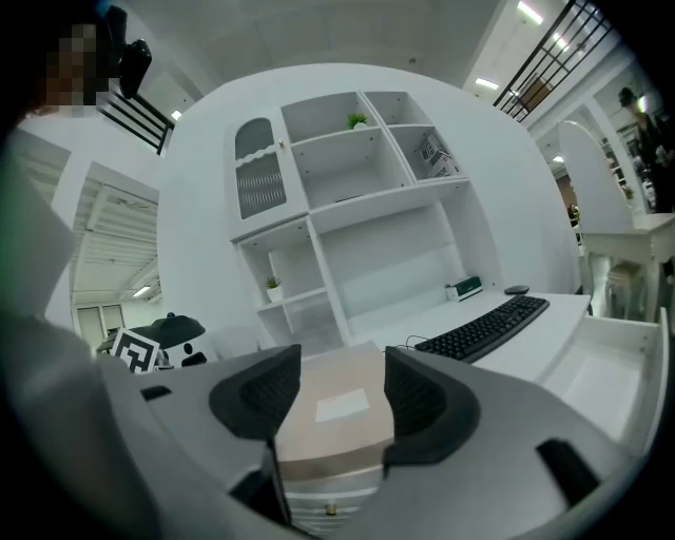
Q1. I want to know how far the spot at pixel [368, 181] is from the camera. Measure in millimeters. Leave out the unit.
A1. 764

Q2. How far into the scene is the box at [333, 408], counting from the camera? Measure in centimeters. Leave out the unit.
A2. 21.8

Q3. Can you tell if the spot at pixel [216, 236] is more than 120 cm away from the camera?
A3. No

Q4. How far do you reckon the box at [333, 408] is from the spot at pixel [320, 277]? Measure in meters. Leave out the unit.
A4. 0.614

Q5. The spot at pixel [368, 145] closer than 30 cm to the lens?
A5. No

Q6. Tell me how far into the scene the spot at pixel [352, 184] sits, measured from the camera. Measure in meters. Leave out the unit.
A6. 0.767

